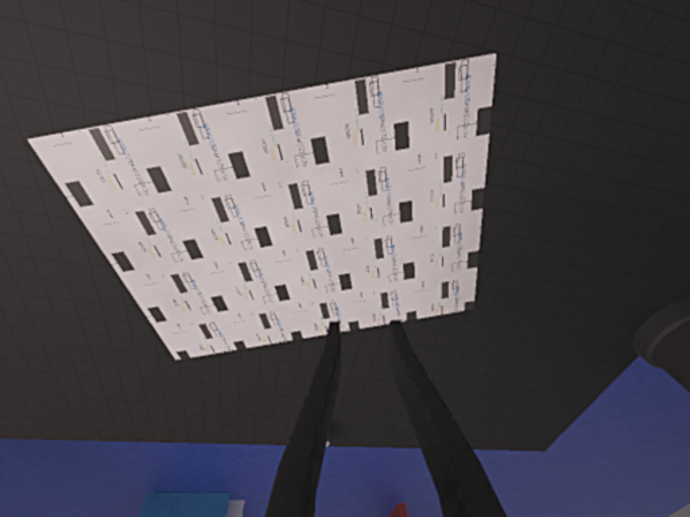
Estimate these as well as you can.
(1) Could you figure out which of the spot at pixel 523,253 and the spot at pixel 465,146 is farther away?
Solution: spot at pixel 523,253
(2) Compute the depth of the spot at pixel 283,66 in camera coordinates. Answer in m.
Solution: 0.184
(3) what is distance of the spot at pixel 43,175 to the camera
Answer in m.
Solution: 0.205
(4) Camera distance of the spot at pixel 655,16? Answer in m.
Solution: 0.185
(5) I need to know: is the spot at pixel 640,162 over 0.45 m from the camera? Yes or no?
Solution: no
